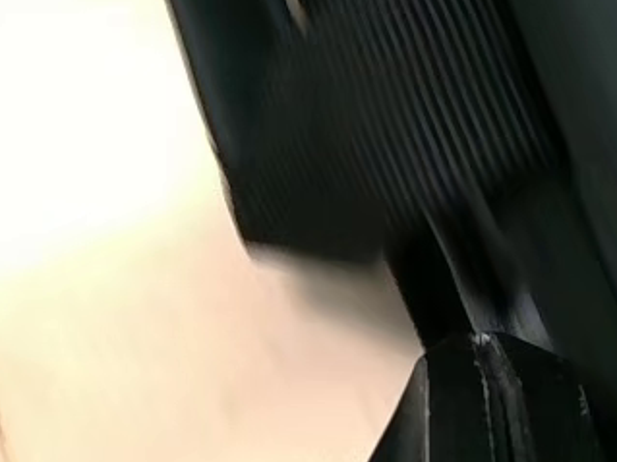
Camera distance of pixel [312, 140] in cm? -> 9.5 cm
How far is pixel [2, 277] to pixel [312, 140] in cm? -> 10.3 cm
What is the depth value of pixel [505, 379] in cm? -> 7.3 cm
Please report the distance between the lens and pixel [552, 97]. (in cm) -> 8.2 cm
